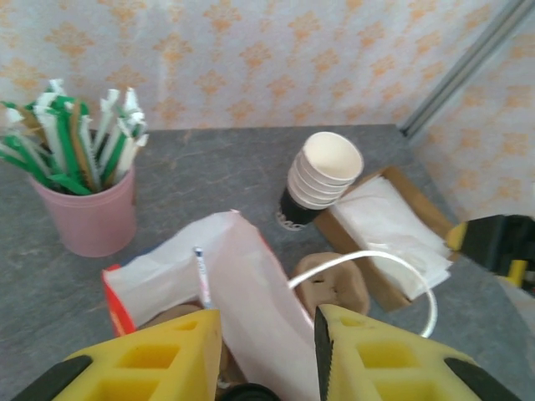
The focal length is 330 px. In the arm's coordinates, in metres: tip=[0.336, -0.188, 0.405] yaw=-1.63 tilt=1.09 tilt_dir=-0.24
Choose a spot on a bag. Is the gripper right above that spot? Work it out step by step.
Bag: at (167, 271)
Going straight down, the gripper lands: below the image
Error right in the image ~ -0.029 m
Error up in the image ~ 0.082 m
Image right, in the arm's axes = (cos(yaw), sin(yaw)) = (cos(-1.63), sin(-1.63)) = (-0.059, -0.998)
Image up, in the arm's axes = (-sin(yaw), cos(yaw)) = (0.998, -0.059)
Move = error right * image right + error up * image up = -0.029 * (-0.059, -0.998) + 0.082 * (0.998, -0.059) = (0.084, 0.024) m
New position = tip + move = (0.336, -0.188) + (0.084, 0.024) = (0.420, -0.164) m
Length of the move = sqrt(0.084**2 + 0.024**2) = 0.087 m
Lined up (within 0.02 m)? 0.087 >= 0.02, so no
